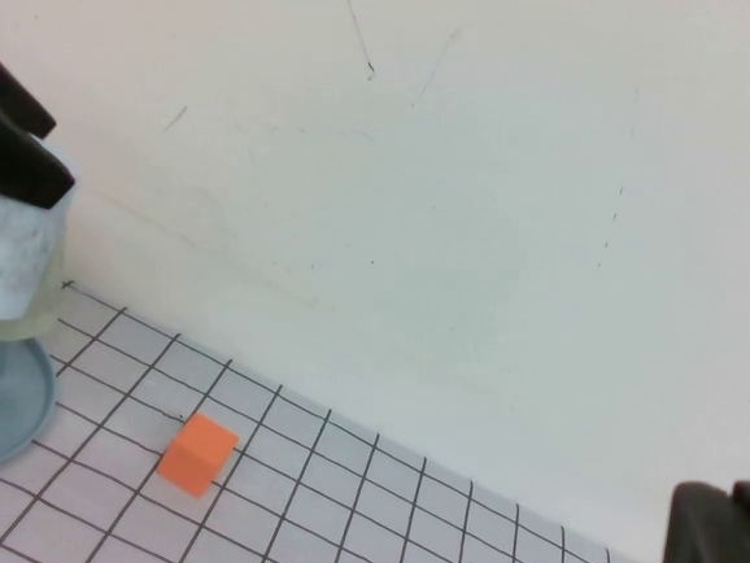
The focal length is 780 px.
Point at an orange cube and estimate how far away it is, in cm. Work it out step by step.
Pixel: (195, 457)
Edge pixels: (177, 484), (216, 423)
Size in pixels = √((216 - 177)² + (484 - 423)²) = 72 px
True size ≈ 4.1 cm
Depth = focal length × true size / size in pixels = 780 × 4.1 / 72 = 44.4 cm
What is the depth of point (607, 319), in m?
0.52
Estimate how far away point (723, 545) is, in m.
0.09
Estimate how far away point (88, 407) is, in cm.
47.3
